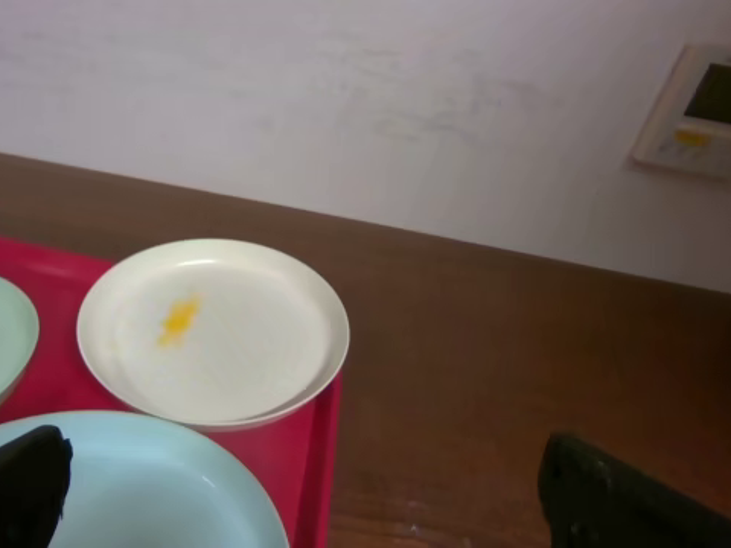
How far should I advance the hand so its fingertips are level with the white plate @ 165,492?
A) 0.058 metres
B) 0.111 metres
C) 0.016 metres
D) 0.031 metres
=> B
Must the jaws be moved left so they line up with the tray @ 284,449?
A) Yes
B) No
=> A
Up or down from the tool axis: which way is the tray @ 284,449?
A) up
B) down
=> B
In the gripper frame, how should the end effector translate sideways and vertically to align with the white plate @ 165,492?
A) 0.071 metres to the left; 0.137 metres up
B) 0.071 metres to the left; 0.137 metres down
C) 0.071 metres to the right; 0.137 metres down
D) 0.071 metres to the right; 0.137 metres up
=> B
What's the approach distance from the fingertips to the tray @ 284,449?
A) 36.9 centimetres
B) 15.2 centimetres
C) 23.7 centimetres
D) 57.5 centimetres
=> B
